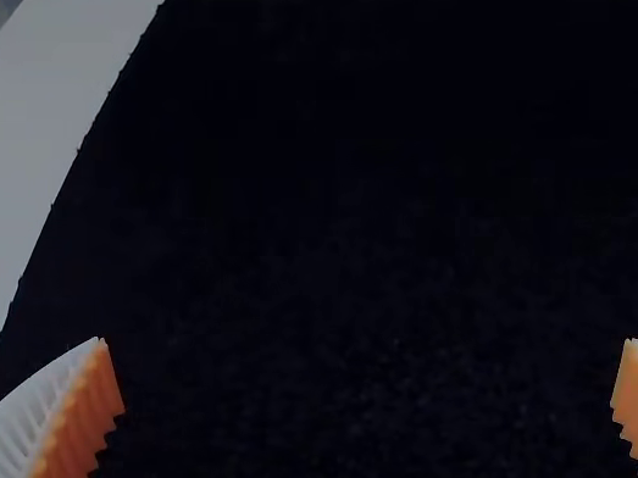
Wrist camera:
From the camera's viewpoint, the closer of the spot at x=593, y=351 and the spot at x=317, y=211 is the spot at x=593, y=351.
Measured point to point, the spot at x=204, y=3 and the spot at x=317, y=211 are 0.186 metres apart.
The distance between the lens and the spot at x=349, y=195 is 0.247 metres.
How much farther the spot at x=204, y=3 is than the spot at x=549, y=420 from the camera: 0.185 metres.
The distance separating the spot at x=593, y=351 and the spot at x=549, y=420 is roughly 0.026 metres.
